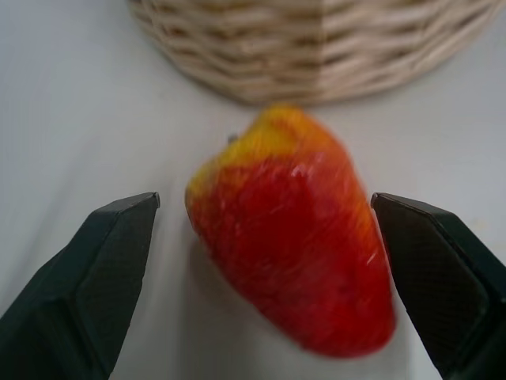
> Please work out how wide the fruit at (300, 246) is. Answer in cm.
4 cm.
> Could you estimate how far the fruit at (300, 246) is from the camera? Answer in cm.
7 cm.
